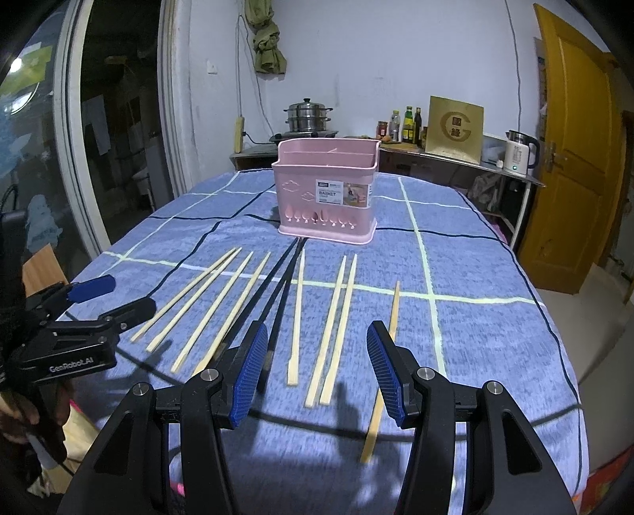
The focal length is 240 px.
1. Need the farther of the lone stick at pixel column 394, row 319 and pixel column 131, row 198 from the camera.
Pixel column 131, row 198.
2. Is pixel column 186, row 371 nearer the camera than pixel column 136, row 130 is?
Yep.
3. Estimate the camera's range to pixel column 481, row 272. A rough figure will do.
27 centimetres.
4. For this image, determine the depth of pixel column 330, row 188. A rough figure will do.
32 centimetres.
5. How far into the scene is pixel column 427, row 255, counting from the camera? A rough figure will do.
31 centimetres.
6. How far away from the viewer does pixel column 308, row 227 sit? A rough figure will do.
36 centimetres.
